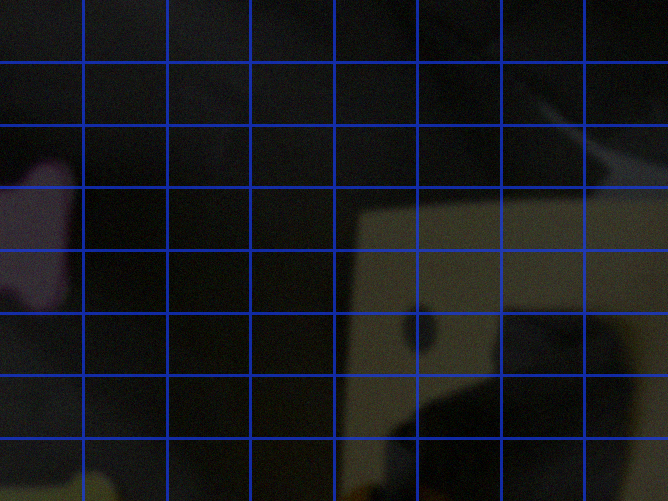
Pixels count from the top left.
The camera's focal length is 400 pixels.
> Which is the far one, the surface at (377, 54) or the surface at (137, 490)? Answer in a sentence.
The surface at (377, 54), it's more distant.
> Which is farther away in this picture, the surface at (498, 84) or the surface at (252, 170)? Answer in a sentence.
The surface at (498, 84) sits farther back.
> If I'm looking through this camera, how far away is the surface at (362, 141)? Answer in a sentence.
It's roughly 509 mm from the lens.
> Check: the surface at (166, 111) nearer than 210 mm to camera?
nope
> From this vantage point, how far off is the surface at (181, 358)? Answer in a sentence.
I'd estimate 400 mm.
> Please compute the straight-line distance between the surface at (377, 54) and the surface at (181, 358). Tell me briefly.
506 mm
